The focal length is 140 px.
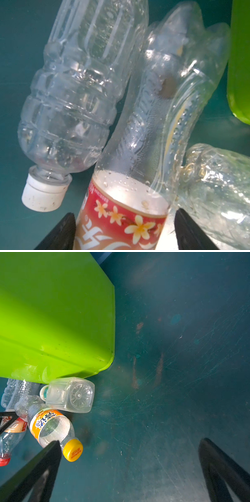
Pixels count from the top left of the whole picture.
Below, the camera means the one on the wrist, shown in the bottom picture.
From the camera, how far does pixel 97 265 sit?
0.293 metres

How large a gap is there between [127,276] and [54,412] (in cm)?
33.5

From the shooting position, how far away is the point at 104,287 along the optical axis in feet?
0.990

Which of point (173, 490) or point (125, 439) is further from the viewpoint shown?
point (125, 439)

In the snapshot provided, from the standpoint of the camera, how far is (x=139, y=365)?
0.821 feet

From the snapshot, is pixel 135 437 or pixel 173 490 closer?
pixel 173 490

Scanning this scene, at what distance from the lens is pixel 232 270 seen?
19.4 centimetres

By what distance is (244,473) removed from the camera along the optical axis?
67 mm

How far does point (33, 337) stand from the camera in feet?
0.583

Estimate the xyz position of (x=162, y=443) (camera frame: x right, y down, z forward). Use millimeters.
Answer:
(52, 85, 200)

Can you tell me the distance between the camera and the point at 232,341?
0.177 metres

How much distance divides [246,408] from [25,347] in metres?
0.280

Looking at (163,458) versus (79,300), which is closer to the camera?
(163,458)

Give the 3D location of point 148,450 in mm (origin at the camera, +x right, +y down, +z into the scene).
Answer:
(34, 98, 208)

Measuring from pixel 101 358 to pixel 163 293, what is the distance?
165mm

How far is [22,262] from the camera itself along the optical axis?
0.153 metres

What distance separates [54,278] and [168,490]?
302 millimetres
